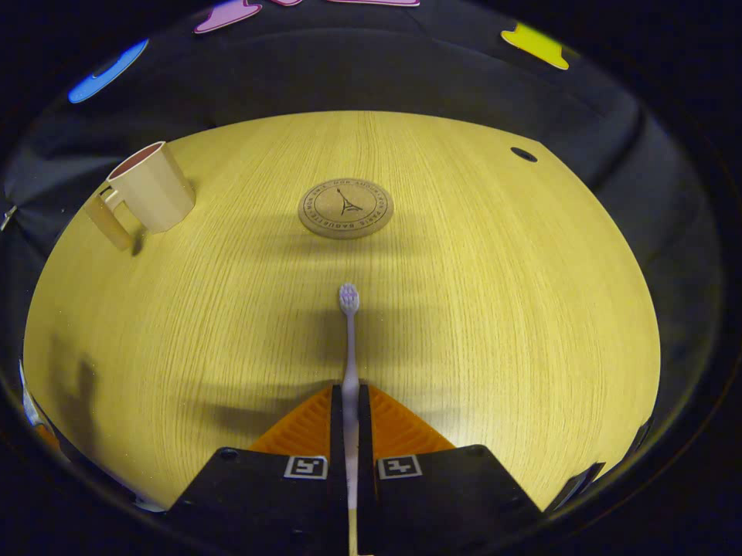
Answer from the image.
In the camera's frame, moving the toothbrush located at (348, 292) to where the beige cup located at (148, 182) is takes 8 inches left, 5 inches up and 0 inches back.
Horizontal move in the image needed to bring the beige cup located at (148, 182) to the coaster located at (348, 205): right.
Toward the toothbrush located at (348, 292), the coaster located at (348, 205) must move in the image in this vertical direction: down.
